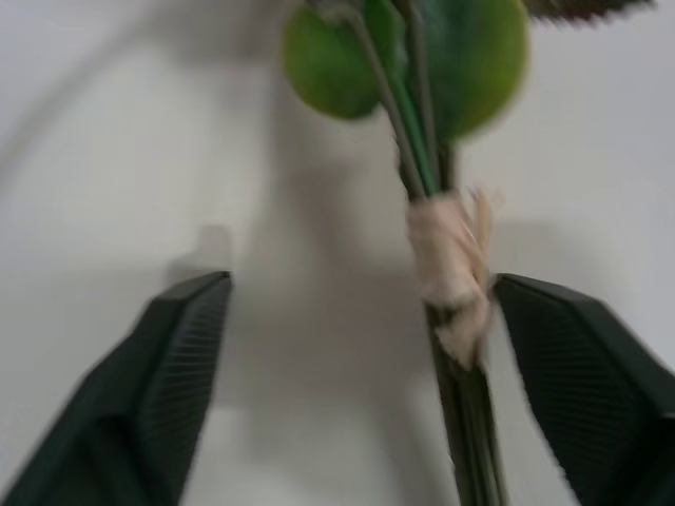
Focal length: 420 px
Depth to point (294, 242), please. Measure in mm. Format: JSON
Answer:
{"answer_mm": 112}
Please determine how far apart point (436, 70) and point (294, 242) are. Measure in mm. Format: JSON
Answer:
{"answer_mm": 54}
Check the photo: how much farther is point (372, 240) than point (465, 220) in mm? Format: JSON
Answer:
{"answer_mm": 23}
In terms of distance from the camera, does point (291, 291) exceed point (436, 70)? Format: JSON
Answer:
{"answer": true}
